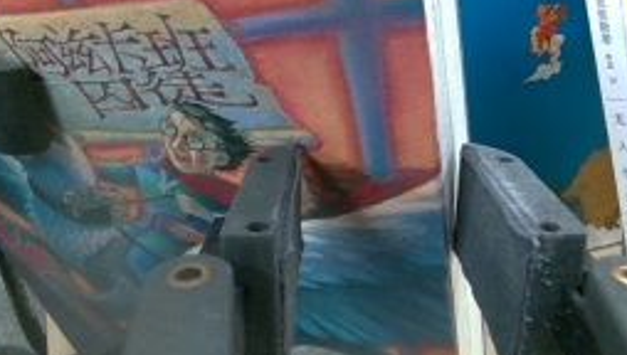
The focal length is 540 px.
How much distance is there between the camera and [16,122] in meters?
0.125

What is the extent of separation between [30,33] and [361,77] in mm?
81

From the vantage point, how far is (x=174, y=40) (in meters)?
0.095

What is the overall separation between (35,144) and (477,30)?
167 millimetres

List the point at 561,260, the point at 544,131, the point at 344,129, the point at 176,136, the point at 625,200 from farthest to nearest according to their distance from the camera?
1. the point at 544,131
2. the point at 625,200
3. the point at 176,136
4. the point at 344,129
5. the point at 561,260

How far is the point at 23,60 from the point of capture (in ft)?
0.413

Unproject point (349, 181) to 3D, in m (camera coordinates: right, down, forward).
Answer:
(0.007, 0.001, 0.102)

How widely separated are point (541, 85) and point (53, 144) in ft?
0.652

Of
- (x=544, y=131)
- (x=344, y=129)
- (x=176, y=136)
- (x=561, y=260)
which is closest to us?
(x=561, y=260)

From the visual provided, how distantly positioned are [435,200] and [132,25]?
7.0cm

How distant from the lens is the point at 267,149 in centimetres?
10.1

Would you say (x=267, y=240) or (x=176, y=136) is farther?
(x=176, y=136)

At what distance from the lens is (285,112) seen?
97 millimetres

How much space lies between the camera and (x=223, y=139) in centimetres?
11.0

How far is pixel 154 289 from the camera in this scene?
0.067m

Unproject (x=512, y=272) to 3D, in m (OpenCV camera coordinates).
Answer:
(0.029, 0.014, 0.079)

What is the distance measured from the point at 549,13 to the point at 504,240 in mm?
177

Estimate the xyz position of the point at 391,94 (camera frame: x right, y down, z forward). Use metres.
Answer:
(0.013, -0.014, 0.088)

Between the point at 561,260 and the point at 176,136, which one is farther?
the point at 176,136

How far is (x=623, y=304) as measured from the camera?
6.3 centimetres

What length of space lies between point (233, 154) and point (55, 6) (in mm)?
51

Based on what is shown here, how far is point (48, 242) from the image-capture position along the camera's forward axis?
18.3 centimetres
